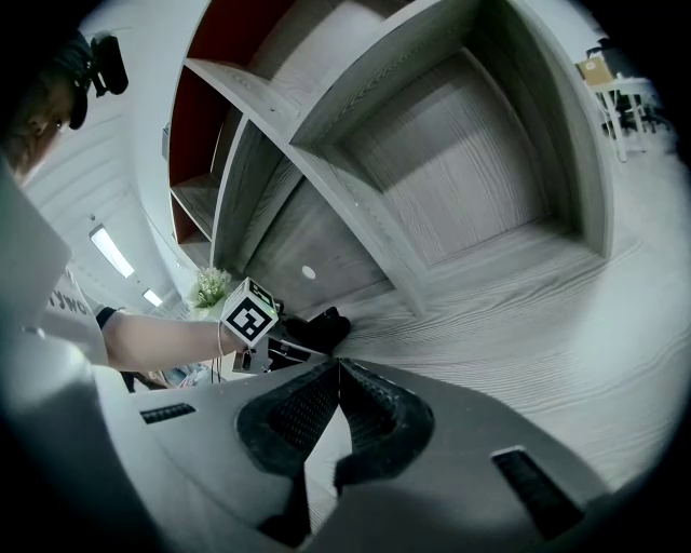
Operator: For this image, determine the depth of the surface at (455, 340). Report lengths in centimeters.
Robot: 15.0 cm
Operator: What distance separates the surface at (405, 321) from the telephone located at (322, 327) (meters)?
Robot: 0.144 m
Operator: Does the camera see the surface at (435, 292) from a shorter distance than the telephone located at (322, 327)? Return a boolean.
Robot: true
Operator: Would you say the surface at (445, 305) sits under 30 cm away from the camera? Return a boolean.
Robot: true
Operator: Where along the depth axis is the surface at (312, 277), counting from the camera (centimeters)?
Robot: 48.3 cm
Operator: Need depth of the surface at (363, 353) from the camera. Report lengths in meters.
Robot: 0.238 m
